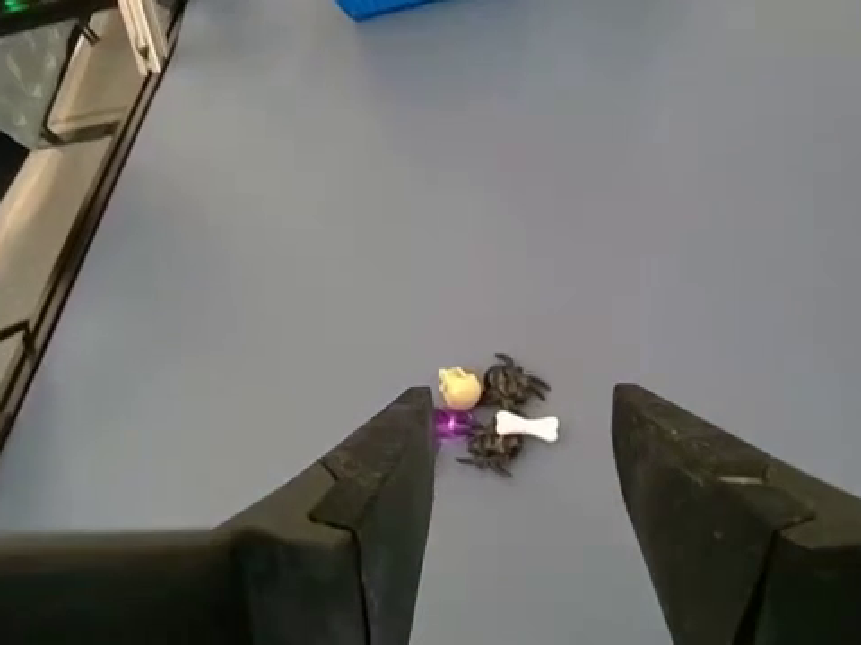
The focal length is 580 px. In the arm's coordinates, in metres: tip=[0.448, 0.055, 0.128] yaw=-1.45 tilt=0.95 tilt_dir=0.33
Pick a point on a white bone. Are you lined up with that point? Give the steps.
White bone: at (526, 429)
Spot straight below the gripper: (593, 548)
Offset right in the image: about -0.022 m
Offset up in the image: about 0.045 m
Image right, in the arm's axes = (cos(yaw), sin(yaw)) = (cos(-1.45), sin(-1.45)) = (0.121, -0.993)
Image up, in the arm's axes = (-sin(yaw), cos(yaw)) = (0.993, 0.121)
Move = offset right * image right + offset up * image up = -0.022 * (0.121, -0.993) + 0.045 * (0.993, 0.121) = (0.042, 0.027) m
New position = tip + move = (0.448, 0.055) + (0.042, 0.027) = (0.490, 0.082) m
Distance to move = sqrt(0.042^2 + 0.027^2) = 0.050 m
Lined up (within 0.02 m)? 0.050 >= 0.02, so no
